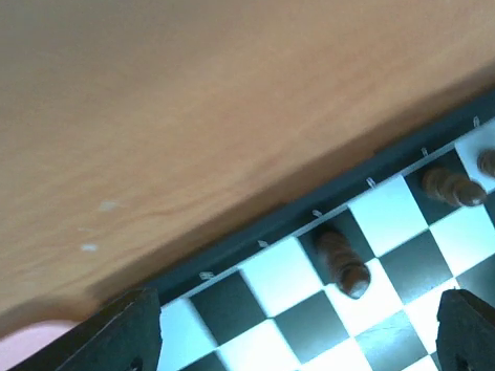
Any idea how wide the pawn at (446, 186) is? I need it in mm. 14 millimeters or so.
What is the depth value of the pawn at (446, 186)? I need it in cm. I'd estimate 18.7 centimeters.
